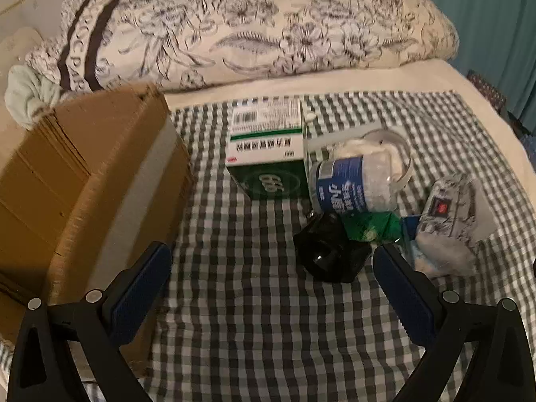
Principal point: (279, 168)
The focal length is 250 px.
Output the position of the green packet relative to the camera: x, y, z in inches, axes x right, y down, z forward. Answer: 4.5, 2.2, 9.3
